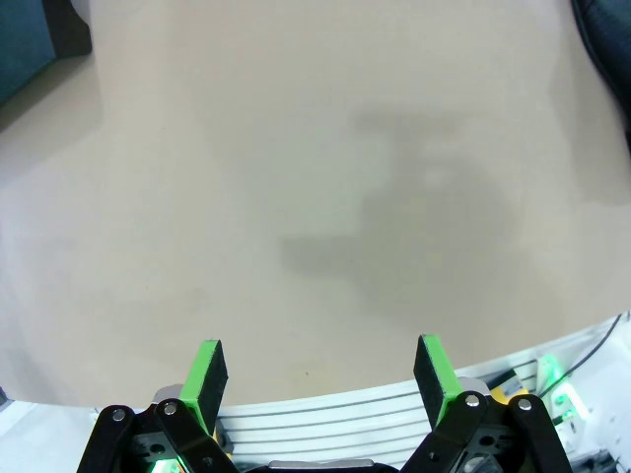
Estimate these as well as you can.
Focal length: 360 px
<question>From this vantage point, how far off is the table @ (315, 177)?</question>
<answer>about 29.0 cm</answer>
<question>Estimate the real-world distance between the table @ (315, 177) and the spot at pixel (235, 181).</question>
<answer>about 7.0 cm</answer>
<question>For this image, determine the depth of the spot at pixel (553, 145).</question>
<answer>about 25.9 cm</answer>
